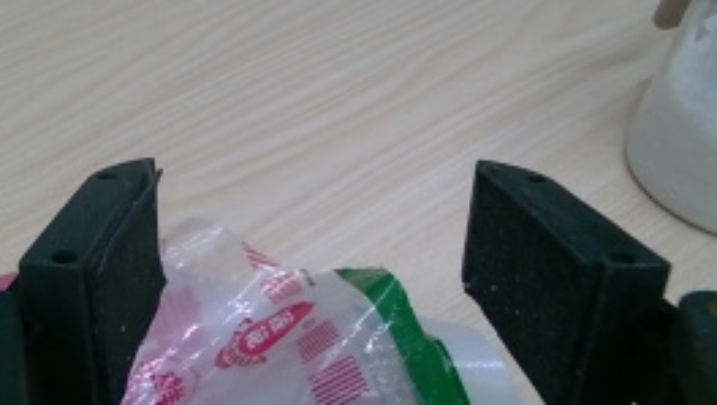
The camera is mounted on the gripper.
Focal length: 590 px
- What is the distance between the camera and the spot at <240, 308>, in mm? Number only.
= 161
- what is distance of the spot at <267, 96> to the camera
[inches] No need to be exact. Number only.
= 11
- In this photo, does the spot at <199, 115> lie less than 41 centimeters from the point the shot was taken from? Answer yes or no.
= Yes.
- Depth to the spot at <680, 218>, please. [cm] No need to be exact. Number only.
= 24
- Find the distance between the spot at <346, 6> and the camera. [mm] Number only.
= 335
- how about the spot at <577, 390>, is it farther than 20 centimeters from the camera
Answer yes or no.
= No.
